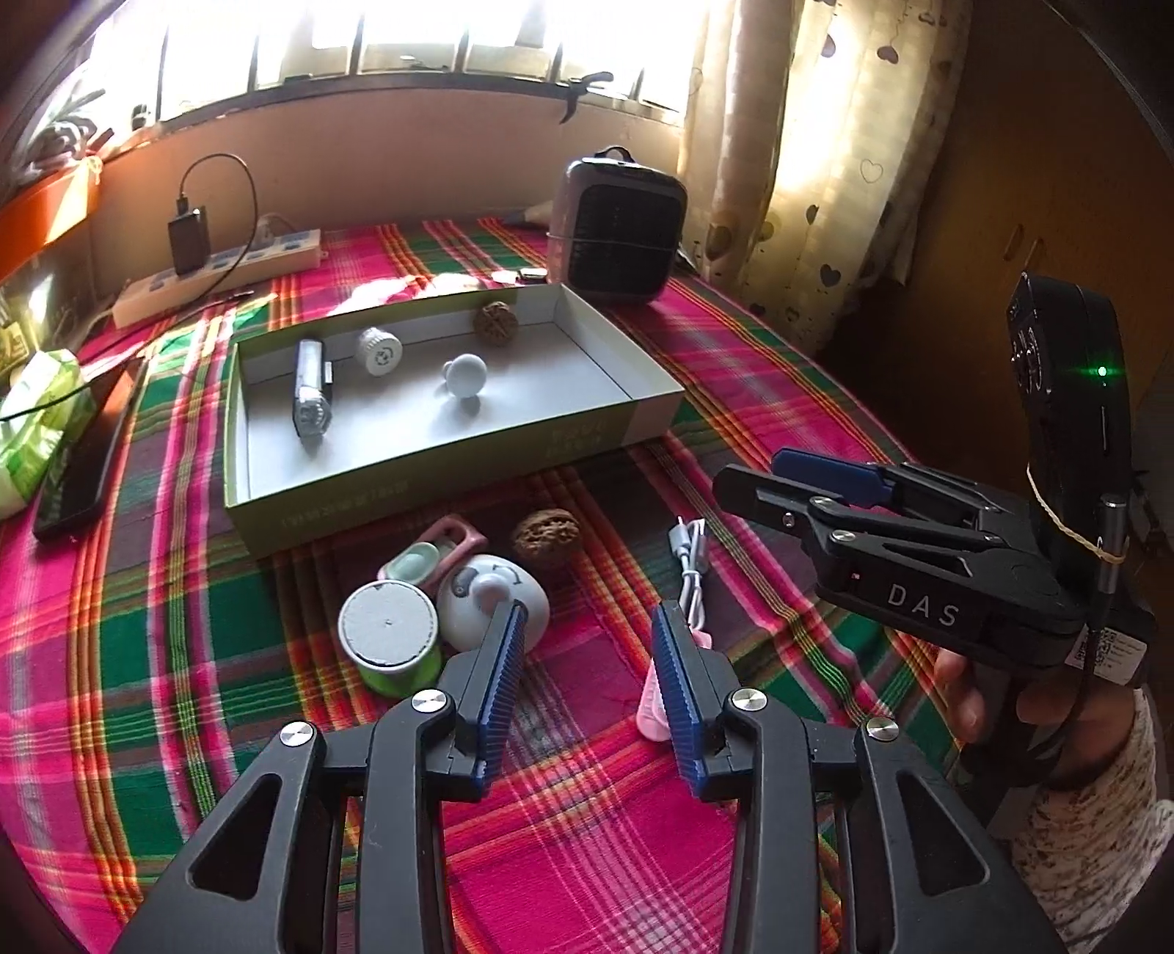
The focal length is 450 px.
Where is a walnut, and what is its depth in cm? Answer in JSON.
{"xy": [548, 538], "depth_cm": 18.1}
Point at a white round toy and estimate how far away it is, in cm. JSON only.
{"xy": [483, 581], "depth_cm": 15.6}
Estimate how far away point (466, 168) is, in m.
0.48
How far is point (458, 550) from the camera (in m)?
0.17
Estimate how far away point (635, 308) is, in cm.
39.6
